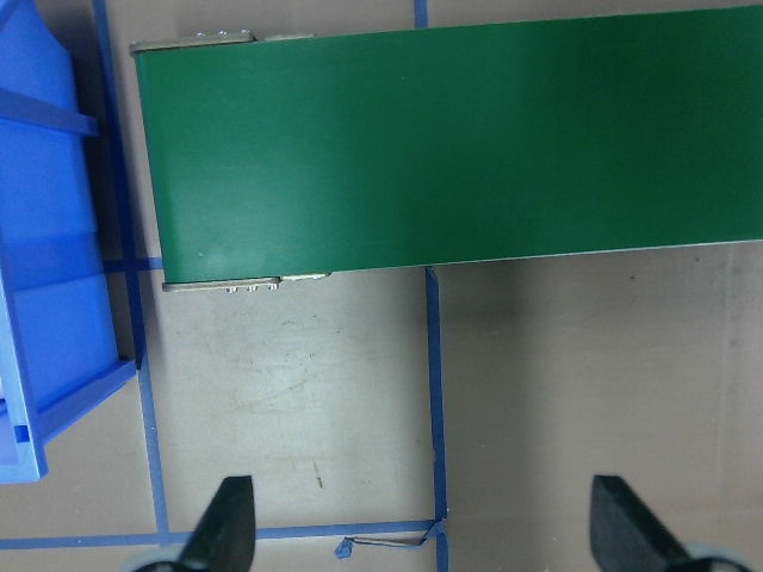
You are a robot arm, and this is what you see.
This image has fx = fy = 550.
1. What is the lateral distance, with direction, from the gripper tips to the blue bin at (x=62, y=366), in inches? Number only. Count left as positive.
9.0
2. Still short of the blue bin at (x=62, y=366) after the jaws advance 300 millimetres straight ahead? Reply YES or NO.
NO
